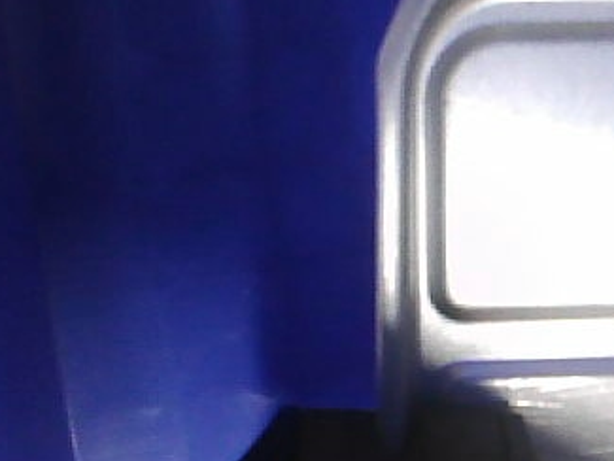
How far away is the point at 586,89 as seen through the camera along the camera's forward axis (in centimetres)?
10.3

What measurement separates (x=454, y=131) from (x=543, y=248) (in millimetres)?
17

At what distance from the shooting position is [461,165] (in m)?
0.105

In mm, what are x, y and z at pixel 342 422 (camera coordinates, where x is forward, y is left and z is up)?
(106, -4, -22)

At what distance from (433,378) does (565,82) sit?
3.7cm

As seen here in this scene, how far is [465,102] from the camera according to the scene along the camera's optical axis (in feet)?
0.339

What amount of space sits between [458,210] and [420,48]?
0.019m

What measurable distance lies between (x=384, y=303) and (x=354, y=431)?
15 millimetres

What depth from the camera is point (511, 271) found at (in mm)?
108

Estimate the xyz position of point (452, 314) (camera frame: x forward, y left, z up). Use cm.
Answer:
(10.8, -1.7, -1.0)

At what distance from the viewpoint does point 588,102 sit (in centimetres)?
10.3

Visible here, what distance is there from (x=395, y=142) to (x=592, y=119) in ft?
0.074

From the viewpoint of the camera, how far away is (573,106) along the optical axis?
10.3 cm

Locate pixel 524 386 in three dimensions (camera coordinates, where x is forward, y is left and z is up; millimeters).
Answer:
(110, -26, -19)

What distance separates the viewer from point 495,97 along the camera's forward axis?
0.103 metres

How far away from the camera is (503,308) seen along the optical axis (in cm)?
10.8

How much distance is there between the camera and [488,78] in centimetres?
10.3
